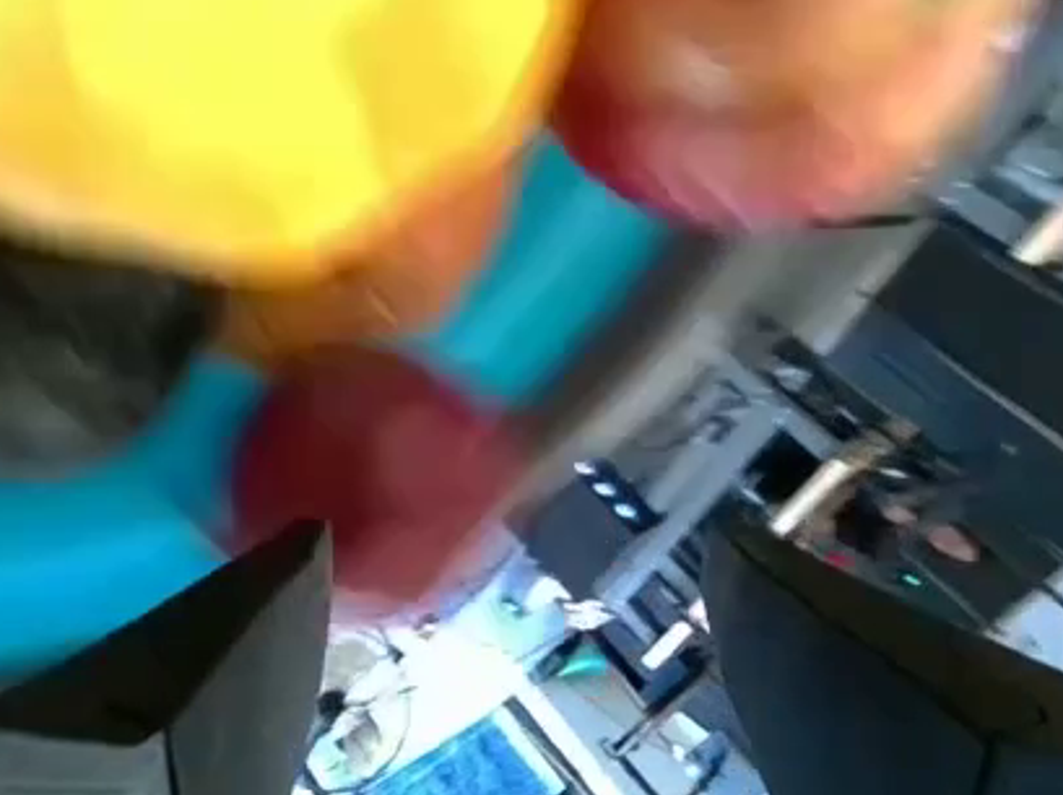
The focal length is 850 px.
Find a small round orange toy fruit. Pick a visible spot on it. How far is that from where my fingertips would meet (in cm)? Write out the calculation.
Where the fingertips would meet: pixel (521, 554), depth ≈ 10.9 cm
Small round orange toy fruit: pixel (788, 63), depth ≈ 9.0 cm
Forward = object depth − fingertip depth = 9.0 − 10.9 = -1.9 cm
Right of the fingertips ≈ 2.7 cm
Down from the fingertips ≈ -5.6 cm
Distance = √(forward² + right² + down²) = √((-1.9)² + 2.7² + (-5.6)²) = 6.5 cm
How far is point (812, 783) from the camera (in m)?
0.08
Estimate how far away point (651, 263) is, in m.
0.17
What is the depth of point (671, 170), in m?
0.10
